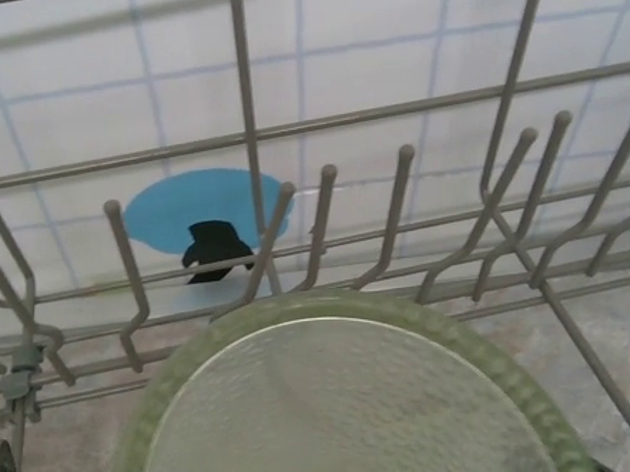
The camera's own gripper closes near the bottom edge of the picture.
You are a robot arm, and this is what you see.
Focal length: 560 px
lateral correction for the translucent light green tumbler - Right.
